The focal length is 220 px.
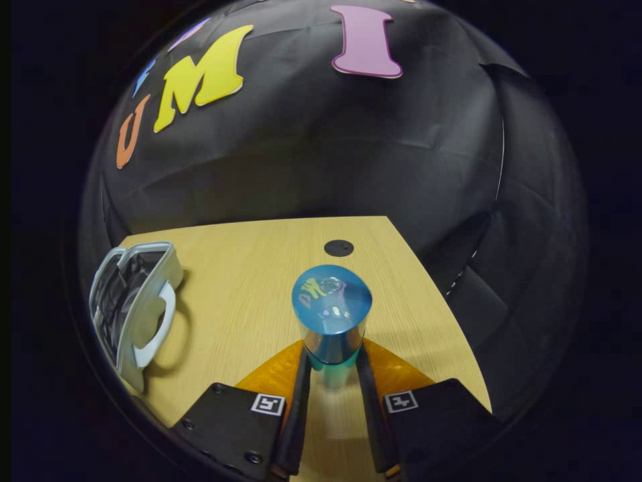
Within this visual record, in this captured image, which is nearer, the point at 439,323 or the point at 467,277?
the point at 439,323

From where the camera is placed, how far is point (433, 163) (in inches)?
20.52

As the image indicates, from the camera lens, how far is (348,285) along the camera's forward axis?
0.09m

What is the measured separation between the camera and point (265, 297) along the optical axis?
0.31m

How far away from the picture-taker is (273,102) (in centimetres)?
43.4

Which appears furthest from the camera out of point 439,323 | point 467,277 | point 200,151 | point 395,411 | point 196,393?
point 467,277

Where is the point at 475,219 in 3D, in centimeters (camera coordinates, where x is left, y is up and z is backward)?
(-51.8, 9.8, -60.7)

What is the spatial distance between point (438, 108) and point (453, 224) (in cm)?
42.0

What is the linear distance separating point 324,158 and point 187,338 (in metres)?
0.52

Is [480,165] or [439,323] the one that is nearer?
[439,323]

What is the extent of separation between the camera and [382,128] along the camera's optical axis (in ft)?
1.56

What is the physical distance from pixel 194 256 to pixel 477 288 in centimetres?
85.2

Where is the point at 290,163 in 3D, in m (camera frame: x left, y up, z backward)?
(0.078, 0.226, -0.529)

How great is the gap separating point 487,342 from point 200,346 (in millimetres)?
829

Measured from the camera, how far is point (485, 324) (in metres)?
0.55

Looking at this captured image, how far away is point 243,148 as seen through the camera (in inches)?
19.75

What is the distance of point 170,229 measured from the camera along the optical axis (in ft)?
1.90
